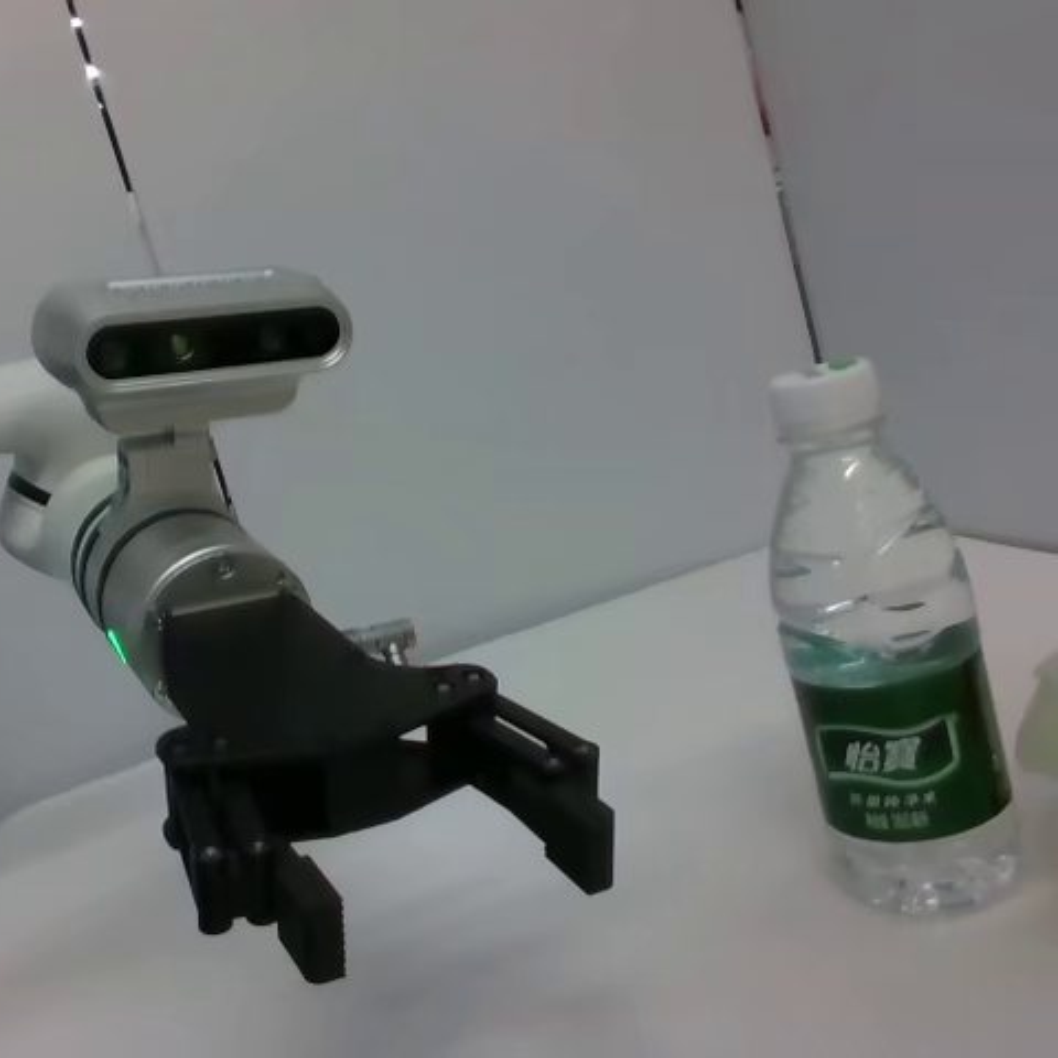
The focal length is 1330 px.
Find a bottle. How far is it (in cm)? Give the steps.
Position in the image: (869, 583)
Edge pixels: (826, 365), (936, 912)
Size in pixels = √((936 − 826)² + (912 − 365)²) = 558 px
Physical size ≈ 18.0 cm
Distance from the camera = focal length × physical size ÷ size in pixels = 1330 × 18.0 ÷ 558 = 42.9 cm
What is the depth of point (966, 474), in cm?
80.5
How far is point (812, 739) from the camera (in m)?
0.45
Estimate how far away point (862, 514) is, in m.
0.42
